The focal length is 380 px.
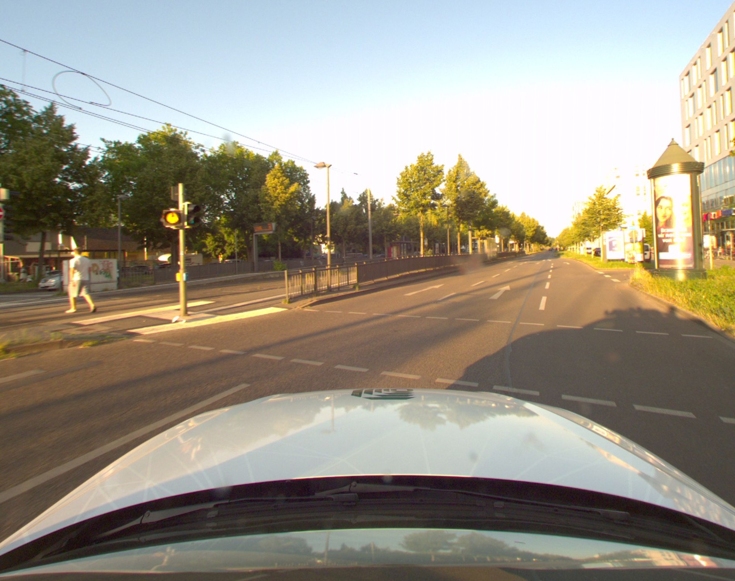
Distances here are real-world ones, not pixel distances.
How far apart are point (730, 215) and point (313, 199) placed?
4754cm

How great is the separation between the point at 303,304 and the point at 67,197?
2445 centimetres

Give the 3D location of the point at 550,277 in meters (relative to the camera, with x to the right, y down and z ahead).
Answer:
(10.56, -0.79, 21.57)

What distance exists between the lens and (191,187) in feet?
108

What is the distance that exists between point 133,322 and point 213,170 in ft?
132

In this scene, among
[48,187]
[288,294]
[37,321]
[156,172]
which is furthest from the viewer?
[156,172]

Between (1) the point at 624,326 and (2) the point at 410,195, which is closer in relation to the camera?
(1) the point at 624,326

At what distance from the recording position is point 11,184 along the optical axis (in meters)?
22.9

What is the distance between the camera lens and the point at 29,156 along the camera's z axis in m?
23.4

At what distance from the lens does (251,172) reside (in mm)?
42696

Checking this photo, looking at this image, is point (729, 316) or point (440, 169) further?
point (440, 169)

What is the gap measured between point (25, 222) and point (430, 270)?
26.5 metres

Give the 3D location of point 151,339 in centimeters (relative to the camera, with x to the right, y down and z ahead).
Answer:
(-403, 87, 733)

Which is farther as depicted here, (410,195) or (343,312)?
(410,195)

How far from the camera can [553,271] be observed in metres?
25.9

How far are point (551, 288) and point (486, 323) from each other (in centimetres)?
880

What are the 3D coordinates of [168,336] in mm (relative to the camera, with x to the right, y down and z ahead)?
(-3776, 829, 7449)

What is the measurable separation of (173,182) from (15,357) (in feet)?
99.1

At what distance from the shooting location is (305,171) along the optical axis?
52.9 metres

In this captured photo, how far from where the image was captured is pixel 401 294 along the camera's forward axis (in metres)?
13.8

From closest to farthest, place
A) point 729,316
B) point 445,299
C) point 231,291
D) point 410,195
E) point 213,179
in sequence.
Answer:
point 729,316 → point 445,299 → point 231,291 → point 410,195 → point 213,179

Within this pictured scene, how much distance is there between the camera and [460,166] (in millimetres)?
31599

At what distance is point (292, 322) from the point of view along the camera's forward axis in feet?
28.6
